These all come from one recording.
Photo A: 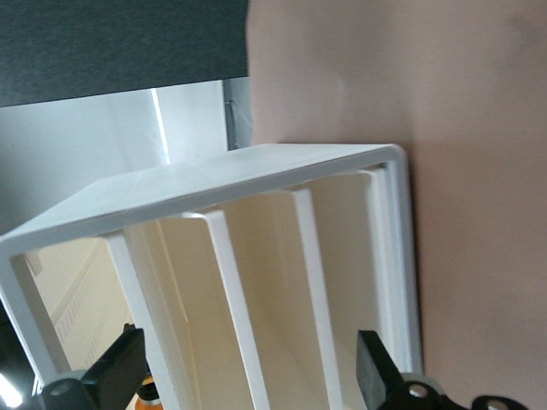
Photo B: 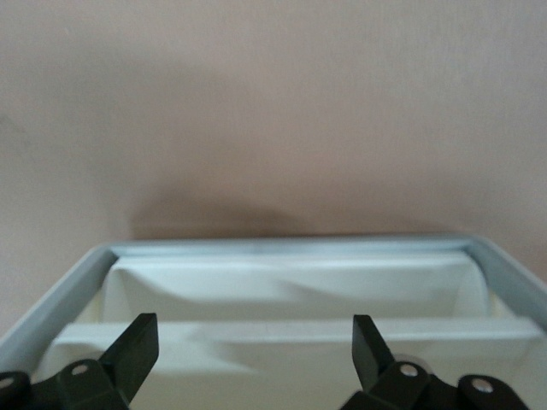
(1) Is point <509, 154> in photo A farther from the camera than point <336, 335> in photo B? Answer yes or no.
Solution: yes
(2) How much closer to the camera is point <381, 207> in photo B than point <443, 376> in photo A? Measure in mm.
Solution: 65 millimeters
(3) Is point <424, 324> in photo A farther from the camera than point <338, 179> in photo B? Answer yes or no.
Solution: yes
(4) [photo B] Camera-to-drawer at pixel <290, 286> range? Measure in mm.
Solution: 235 millimeters
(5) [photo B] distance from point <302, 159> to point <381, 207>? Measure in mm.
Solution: 66 millimeters
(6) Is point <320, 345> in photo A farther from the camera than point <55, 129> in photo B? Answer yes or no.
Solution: yes
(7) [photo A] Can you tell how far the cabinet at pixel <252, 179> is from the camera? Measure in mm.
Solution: 248 millimeters
